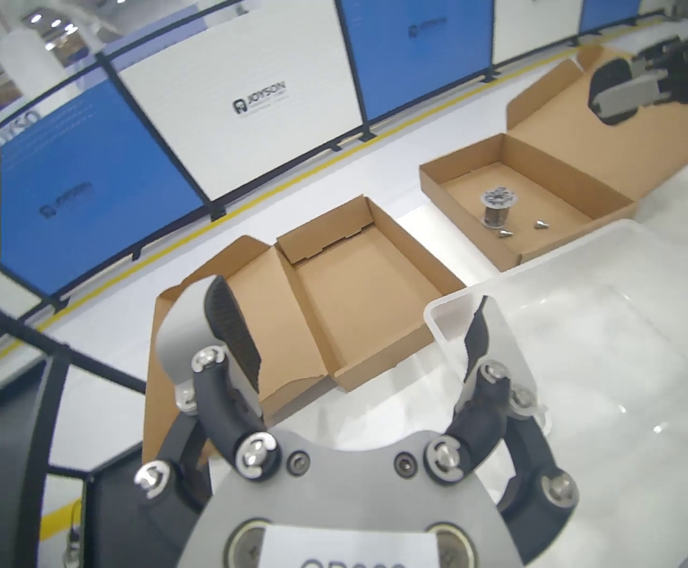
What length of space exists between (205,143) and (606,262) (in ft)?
6.42

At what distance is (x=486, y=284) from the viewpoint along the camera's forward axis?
0.31 m

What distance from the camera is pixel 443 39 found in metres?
1.84

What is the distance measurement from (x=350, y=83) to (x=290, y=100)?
0.47 m

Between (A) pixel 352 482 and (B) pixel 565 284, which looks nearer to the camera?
(A) pixel 352 482

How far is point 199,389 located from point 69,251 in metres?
2.23

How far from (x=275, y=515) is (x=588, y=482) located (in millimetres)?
353

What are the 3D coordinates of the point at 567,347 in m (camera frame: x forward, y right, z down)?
(0.315, 0.291, 0.080)

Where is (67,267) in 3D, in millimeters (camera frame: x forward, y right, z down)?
(1565, -1784, -118)

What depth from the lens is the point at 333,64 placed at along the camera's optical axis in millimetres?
1662

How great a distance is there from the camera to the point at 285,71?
61.62 inches

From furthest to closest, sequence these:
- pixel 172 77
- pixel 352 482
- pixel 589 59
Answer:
pixel 172 77, pixel 589 59, pixel 352 482

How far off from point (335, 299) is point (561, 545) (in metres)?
0.40

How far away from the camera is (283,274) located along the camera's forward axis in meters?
0.45

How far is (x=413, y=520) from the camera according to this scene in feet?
0.17

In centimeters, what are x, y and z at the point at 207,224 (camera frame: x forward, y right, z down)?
(181.5, -95.4, -43.8)

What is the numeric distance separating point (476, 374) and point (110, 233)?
2.18 m

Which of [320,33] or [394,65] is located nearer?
[320,33]

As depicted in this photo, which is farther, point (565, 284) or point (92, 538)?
point (92, 538)

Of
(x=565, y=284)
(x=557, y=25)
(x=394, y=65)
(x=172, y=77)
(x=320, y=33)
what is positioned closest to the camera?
(x=565, y=284)

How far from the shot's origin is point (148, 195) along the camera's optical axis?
157.8 centimetres

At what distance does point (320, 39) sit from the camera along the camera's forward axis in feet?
5.06

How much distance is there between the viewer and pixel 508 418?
0.261ft
